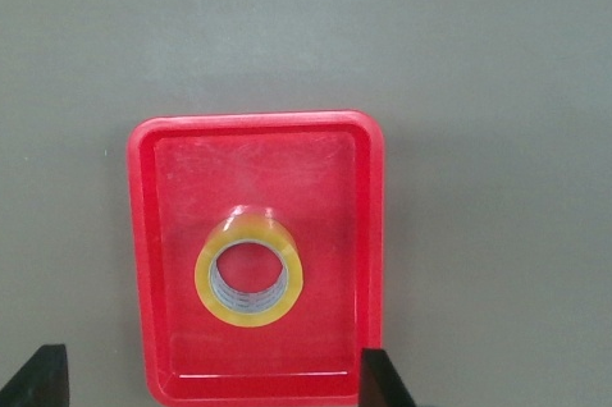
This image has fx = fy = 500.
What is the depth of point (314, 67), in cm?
52.2
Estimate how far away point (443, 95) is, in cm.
52.2
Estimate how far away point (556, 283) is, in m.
0.56
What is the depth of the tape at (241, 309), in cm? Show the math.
Actual span ≈ 11.8 cm
Edges: (249, 214), (249, 327)
Span in the image = 327 − 214 = 113 px
Depth = focal length × actual span / span in the image = 500 × 11.8 / 113 = 52.2 cm
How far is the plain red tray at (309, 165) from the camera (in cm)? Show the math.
Actual span ≈ 33.0 cm
Edges: (255, 114), (262, 406)
Span in the image = √((262 − 255)² + (406 − 114)²) = 292 px
Depth = focal length × actual span / span in the image = 500 × 33.0 / 292 = 56.5 cm
